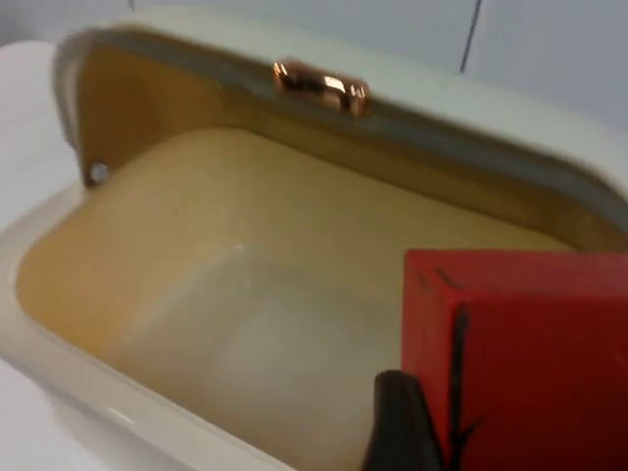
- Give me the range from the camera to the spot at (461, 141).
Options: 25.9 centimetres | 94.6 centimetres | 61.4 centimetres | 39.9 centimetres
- 25.9 centimetres
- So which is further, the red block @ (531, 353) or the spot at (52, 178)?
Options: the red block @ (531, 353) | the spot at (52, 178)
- the spot at (52, 178)
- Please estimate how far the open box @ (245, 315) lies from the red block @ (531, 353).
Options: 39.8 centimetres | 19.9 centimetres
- 39.8 centimetres
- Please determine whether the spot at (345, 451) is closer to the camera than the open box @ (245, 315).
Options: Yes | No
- Yes
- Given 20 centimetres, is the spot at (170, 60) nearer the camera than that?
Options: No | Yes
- No
